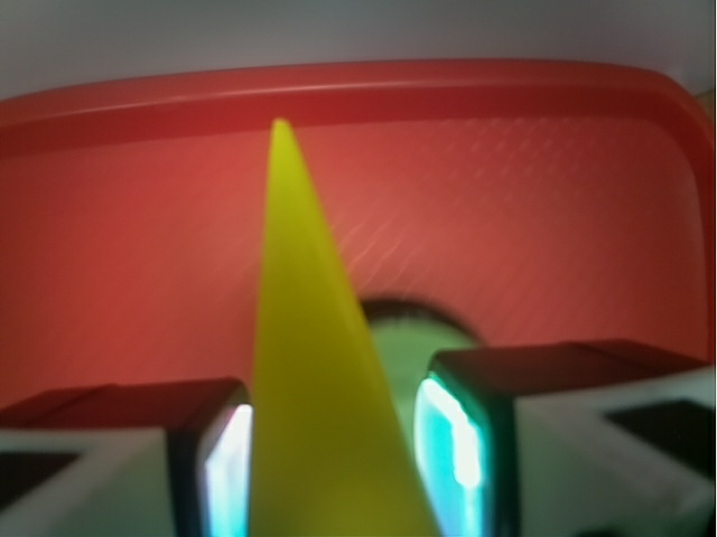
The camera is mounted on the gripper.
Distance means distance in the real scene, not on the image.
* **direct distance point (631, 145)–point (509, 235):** 7.8cm
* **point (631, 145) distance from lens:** 16.6cm
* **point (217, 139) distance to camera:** 15.4cm
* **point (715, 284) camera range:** 16.9cm
